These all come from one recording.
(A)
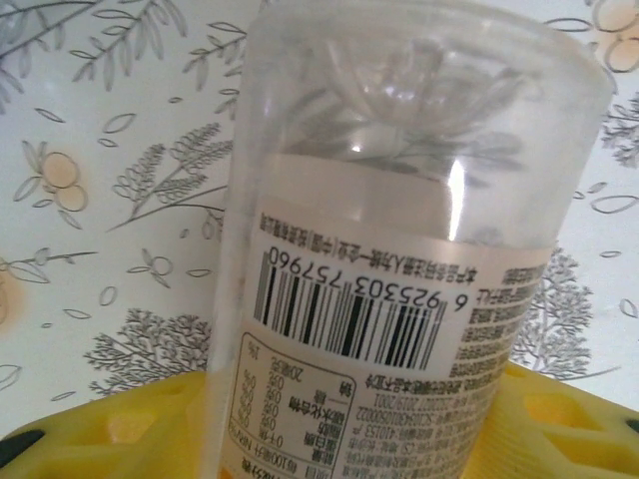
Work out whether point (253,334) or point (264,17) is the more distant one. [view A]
point (264,17)

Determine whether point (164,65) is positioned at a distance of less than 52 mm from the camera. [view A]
no

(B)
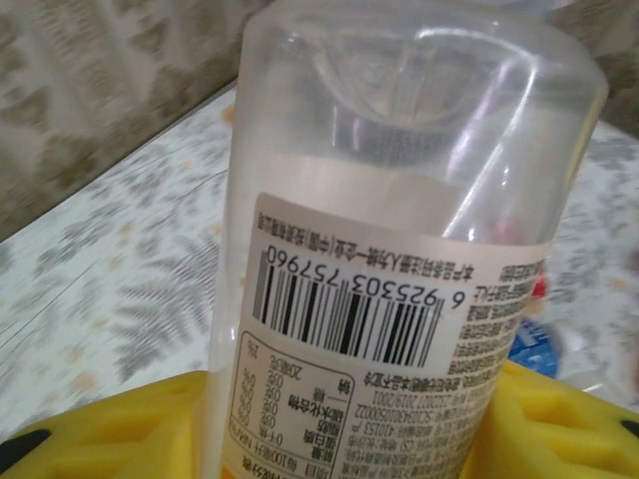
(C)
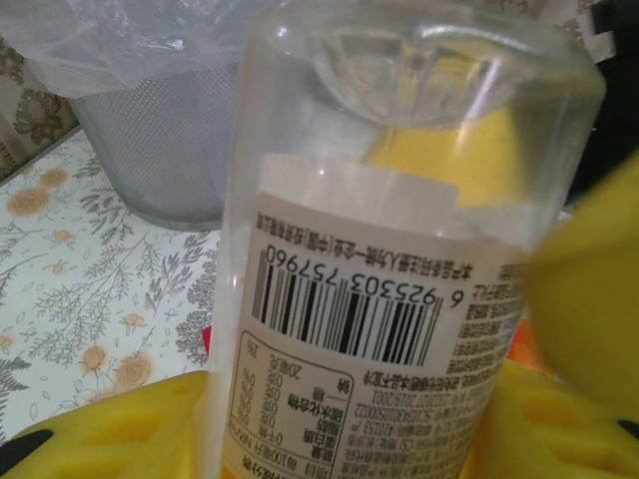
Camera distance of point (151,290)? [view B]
approximately 378 mm

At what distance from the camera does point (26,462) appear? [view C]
approximately 56 mm

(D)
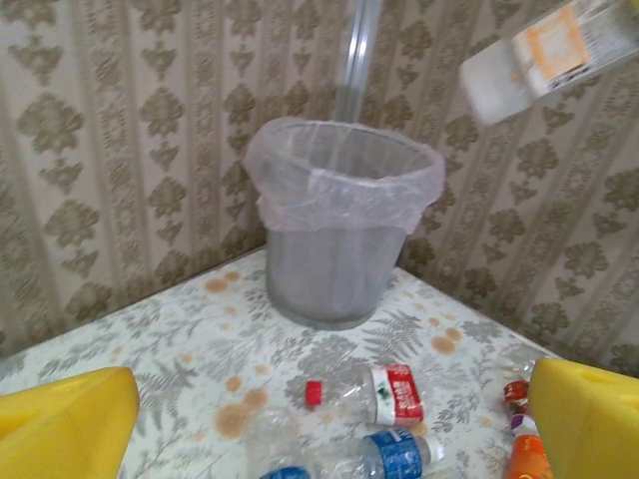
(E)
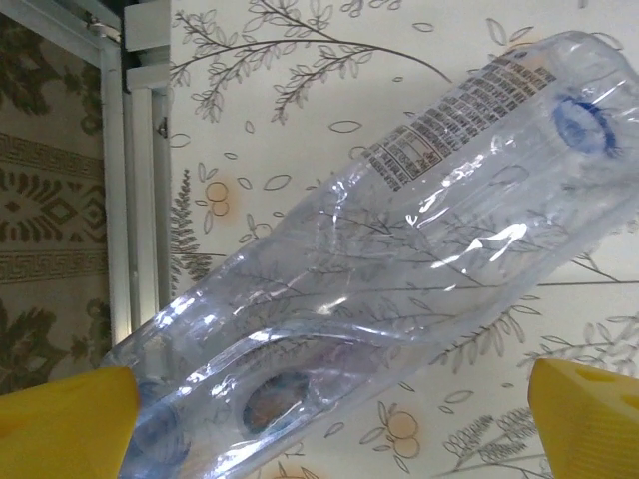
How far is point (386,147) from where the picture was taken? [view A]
approximately 94 mm

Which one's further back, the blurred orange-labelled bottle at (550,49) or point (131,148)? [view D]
point (131,148)

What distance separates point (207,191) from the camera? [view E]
approximately 152 mm

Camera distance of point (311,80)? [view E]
approximately 144 mm

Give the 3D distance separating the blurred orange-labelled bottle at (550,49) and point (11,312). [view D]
approximately 657 mm

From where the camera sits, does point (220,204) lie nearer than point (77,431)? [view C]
no

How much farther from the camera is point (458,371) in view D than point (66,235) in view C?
203 mm

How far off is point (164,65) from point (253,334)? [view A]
approximately 72 mm

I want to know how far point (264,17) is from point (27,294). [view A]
approximately 105 mm

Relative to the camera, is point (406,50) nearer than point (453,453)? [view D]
no

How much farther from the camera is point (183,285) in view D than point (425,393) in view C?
631 mm

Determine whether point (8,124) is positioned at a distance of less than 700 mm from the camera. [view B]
yes

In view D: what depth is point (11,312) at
approximately 507 mm

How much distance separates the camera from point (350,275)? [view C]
approximately 50 mm

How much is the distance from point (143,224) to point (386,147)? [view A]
approximately 69 mm

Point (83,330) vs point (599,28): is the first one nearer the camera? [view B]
yes

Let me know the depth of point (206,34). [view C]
approximately 240 mm

